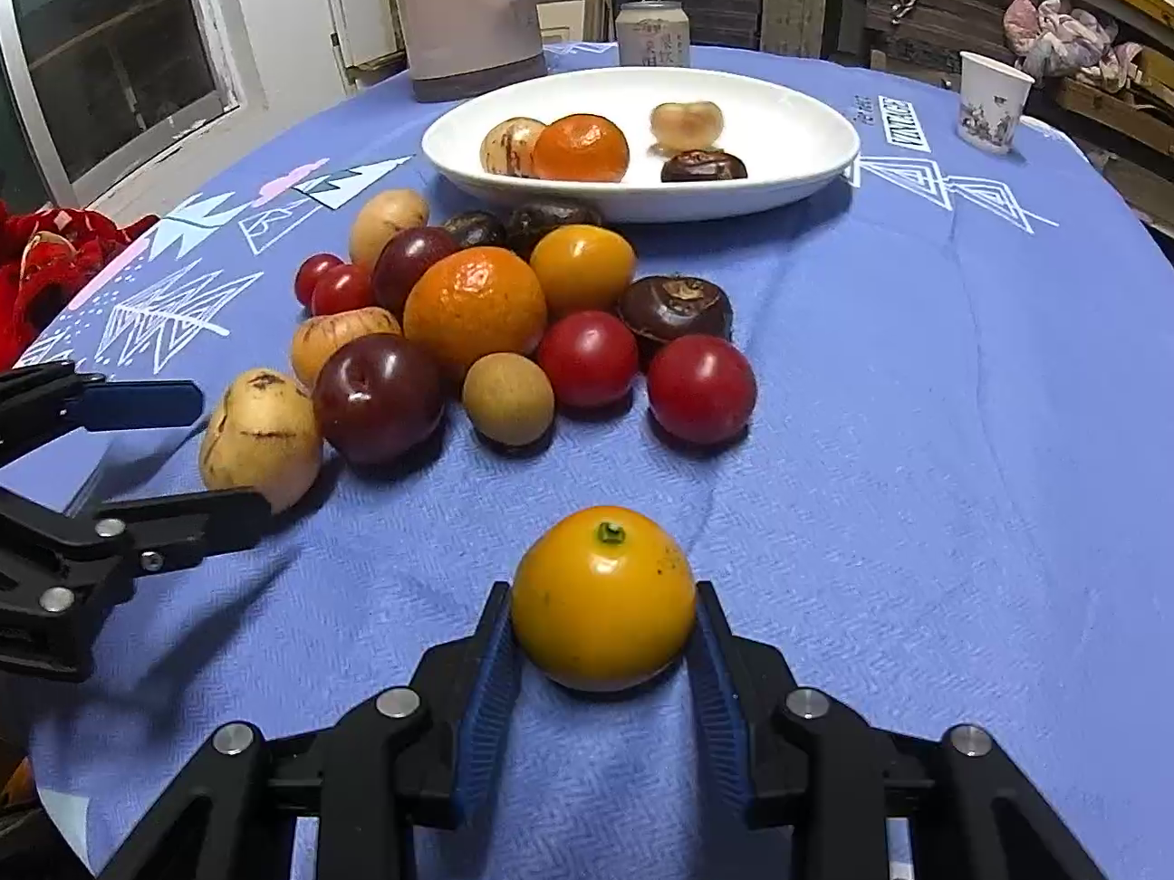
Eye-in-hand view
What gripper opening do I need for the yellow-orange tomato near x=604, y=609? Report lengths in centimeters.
Edge to edge, the yellow-orange tomato near x=604, y=609 spans 3.6 centimeters.

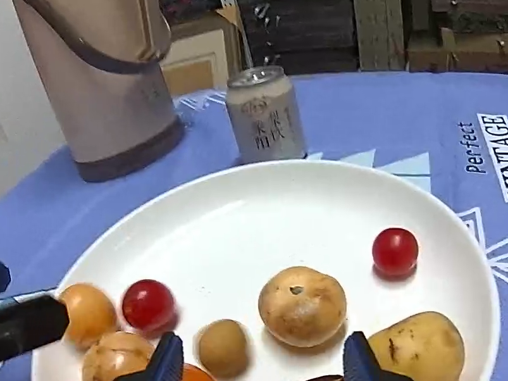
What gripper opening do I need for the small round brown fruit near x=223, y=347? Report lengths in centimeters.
Edge to edge, the small round brown fruit near x=223, y=347 spans 2.7 centimeters.

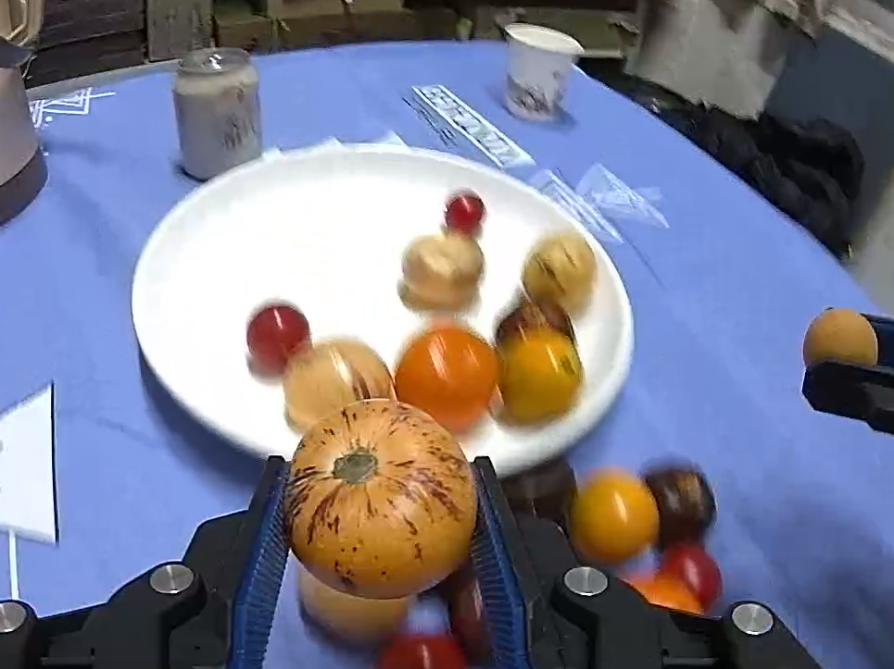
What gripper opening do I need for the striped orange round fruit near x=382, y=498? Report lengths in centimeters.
Edge to edge, the striped orange round fruit near x=382, y=498 spans 3.7 centimeters.

